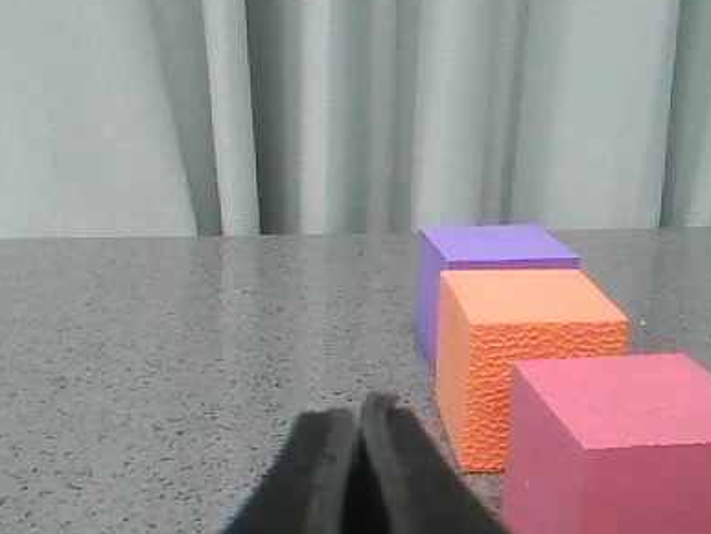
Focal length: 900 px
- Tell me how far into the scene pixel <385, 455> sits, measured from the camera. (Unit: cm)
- About 10.4 cm
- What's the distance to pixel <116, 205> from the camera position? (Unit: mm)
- About 643 mm
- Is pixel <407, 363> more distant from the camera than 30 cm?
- Yep
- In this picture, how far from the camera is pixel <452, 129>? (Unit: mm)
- About 659 mm
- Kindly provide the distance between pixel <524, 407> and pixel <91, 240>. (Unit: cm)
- About 43.5 cm
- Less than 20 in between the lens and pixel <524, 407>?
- Yep
